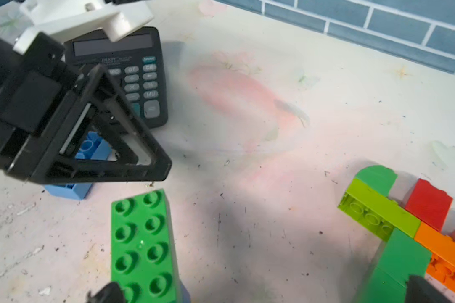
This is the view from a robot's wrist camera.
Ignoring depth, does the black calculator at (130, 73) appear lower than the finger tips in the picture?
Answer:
no
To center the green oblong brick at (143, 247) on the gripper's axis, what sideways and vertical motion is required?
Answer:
left 6.4 cm / down 3.8 cm
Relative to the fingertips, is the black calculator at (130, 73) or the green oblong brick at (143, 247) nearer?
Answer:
the green oblong brick
